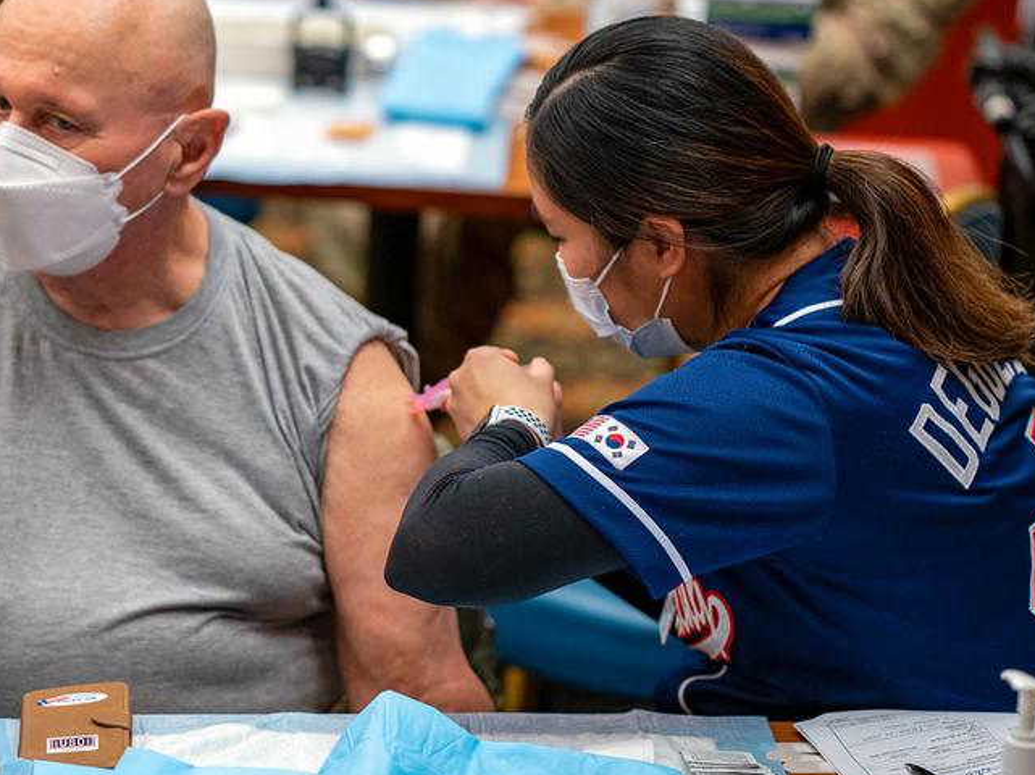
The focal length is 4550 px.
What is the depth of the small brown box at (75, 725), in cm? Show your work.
Endpoints: (19, 725), (132, 725)
Real size ≈ 7.6 cm
Size in the image = 132 - 19 = 113 px
Depth = focal length * real size / size in the image = 4550 * 7.6 / 113 = 306.0 cm
